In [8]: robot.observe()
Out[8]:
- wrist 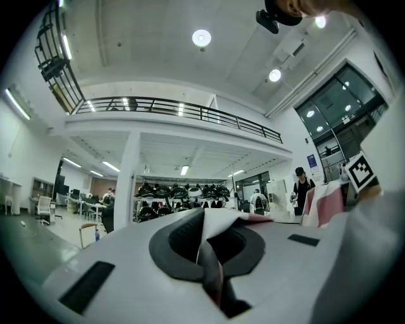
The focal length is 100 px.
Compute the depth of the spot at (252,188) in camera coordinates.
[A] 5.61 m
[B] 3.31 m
A
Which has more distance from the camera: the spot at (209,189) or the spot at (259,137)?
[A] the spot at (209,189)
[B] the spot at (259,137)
B
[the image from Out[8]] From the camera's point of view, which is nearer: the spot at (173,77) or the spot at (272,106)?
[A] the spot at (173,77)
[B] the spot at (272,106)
A
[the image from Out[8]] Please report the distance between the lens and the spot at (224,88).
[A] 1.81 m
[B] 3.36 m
B
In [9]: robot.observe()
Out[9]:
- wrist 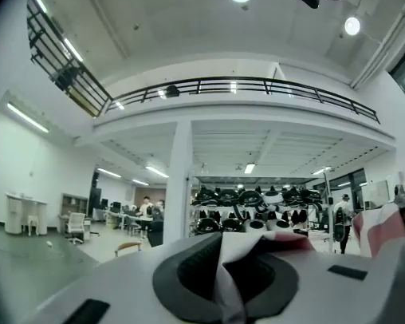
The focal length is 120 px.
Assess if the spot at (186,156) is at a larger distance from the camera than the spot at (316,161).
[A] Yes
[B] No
B
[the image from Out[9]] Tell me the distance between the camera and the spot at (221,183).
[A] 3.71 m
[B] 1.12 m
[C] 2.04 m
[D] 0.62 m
C
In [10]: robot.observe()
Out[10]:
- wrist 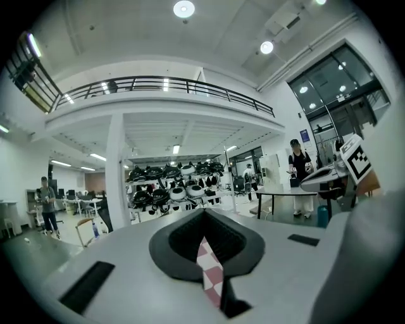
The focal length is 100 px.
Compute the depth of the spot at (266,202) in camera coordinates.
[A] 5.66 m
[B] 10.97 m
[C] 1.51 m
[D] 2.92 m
D
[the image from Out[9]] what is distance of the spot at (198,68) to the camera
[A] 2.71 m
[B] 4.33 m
B
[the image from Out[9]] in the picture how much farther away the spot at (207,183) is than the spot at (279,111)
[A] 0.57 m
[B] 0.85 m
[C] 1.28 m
A
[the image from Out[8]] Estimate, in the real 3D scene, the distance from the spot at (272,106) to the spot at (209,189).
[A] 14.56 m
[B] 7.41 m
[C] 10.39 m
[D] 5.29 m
D
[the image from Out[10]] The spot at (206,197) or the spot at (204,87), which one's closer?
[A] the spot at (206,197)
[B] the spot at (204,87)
A
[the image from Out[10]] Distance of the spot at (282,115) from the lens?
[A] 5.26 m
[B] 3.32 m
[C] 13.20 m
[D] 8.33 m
B
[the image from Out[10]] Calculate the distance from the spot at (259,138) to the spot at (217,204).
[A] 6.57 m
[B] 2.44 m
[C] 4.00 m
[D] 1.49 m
C
